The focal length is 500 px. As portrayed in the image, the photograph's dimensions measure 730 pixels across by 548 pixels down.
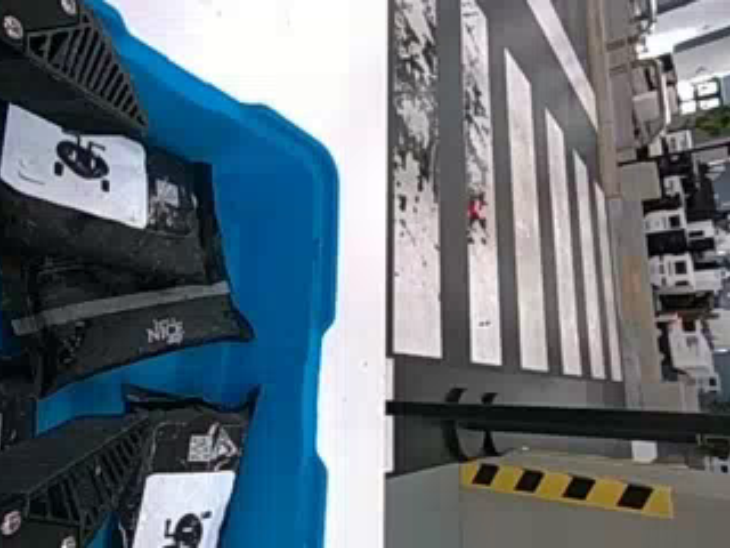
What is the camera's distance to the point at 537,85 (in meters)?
4.189

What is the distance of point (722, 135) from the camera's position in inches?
266.11

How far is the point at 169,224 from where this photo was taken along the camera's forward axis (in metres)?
0.260

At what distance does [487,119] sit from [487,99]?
15.0 cm

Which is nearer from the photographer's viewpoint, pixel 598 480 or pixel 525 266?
pixel 598 480

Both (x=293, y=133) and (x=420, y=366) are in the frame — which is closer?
(x=293, y=133)

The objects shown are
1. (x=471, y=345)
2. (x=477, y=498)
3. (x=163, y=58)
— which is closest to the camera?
(x=163, y=58)

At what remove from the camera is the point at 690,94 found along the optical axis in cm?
701.1

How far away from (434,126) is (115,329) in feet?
7.899

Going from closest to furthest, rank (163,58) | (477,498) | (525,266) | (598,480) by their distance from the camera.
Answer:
(163,58) < (598,480) < (477,498) < (525,266)

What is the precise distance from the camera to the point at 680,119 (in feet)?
23.023

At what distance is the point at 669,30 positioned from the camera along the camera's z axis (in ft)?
22.949

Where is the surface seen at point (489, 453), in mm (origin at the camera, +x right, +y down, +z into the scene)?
(607, 885, 2491)

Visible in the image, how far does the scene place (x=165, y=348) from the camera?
0.260 metres

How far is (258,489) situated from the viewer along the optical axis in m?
0.294

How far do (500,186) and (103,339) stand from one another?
3.165 metres

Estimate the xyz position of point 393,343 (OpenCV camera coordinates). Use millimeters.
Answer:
(107, 272, 1951)

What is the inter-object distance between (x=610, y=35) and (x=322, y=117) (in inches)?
300.24

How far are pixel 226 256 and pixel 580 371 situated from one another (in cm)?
447.9

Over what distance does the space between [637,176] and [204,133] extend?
7312 mm

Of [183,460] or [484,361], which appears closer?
[183,460]

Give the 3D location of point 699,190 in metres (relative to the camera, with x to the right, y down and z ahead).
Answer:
(4.673, -1.172, 7.264)

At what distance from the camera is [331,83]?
0.476 meters
